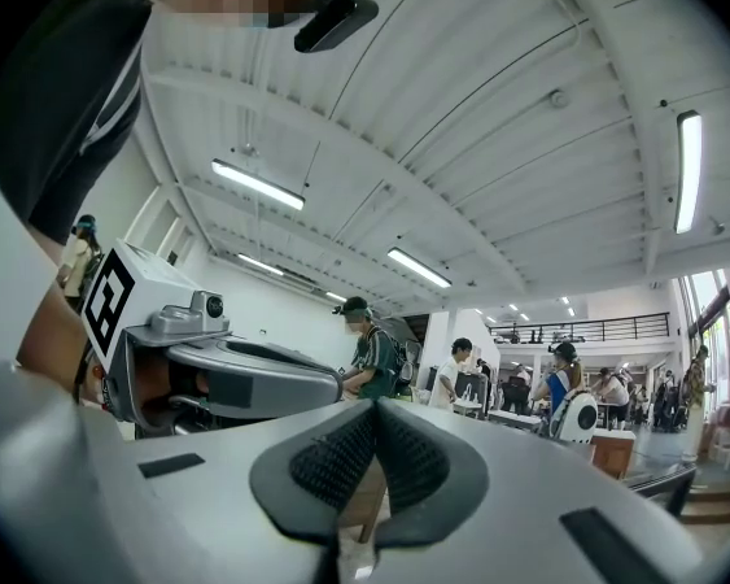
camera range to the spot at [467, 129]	132.6 cm
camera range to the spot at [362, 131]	166.4 cm
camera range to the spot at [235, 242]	459.0 cm
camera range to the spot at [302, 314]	583.0 cm
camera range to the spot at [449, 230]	261.9 cm
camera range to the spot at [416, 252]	338.2 cm
